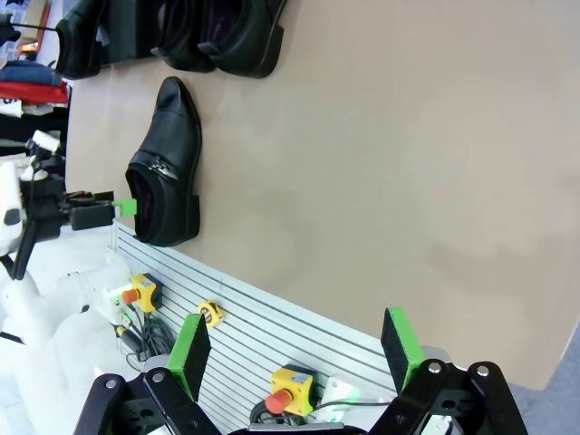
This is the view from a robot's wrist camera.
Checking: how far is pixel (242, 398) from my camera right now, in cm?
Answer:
72.2 cm.
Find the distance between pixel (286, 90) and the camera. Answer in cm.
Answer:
39.6 cm.
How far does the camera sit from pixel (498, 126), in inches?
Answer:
10.5 in.
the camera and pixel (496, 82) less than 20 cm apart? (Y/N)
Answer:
N.
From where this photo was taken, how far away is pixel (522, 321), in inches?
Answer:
10.8 in.
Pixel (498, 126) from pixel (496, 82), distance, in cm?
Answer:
4.6 cm.
